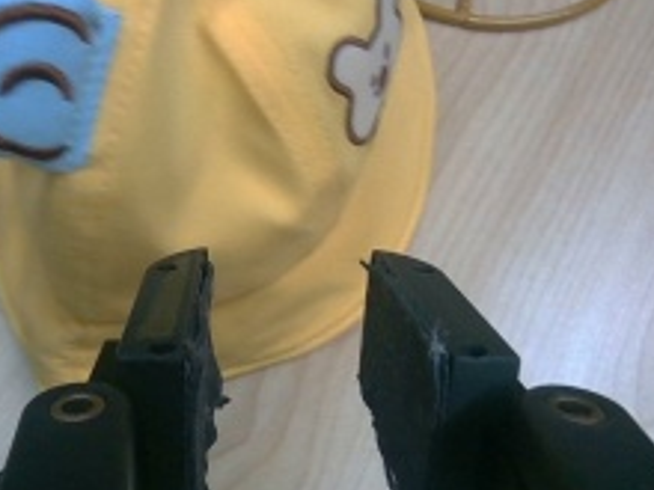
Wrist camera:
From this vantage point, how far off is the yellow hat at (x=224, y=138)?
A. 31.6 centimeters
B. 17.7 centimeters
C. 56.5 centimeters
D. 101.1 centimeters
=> B.
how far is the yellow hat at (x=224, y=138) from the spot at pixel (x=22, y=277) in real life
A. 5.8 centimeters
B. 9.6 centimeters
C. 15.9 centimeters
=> B.
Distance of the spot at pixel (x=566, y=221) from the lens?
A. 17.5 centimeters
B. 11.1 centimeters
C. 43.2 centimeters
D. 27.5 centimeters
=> D.
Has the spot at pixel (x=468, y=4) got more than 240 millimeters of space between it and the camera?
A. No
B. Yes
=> B.
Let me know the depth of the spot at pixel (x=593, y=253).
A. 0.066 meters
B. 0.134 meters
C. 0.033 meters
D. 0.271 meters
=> D.
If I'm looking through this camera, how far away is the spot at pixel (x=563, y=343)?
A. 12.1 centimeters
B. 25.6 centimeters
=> B.
